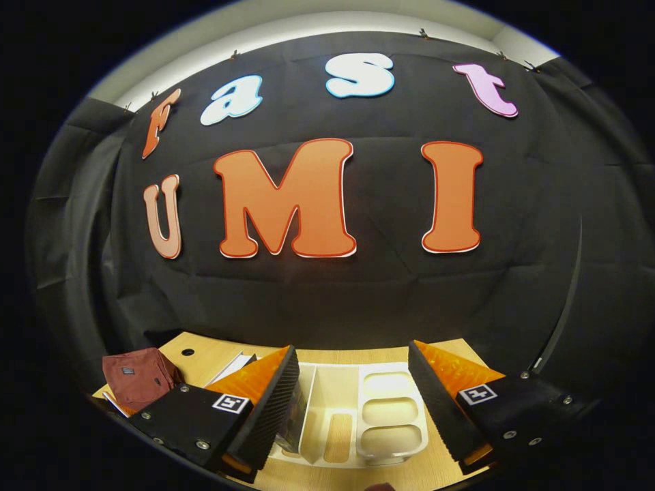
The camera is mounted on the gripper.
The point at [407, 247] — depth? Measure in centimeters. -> 46.1 centimeters.
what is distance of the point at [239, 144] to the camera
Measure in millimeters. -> 483 millimeters.
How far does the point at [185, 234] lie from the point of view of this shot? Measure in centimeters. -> 55.3 centimeters.
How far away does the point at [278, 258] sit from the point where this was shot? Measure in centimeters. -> 51.2 centimeters.
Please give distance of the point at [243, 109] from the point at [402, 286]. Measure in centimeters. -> 69.6 centimeters.
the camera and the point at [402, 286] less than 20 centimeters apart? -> No.
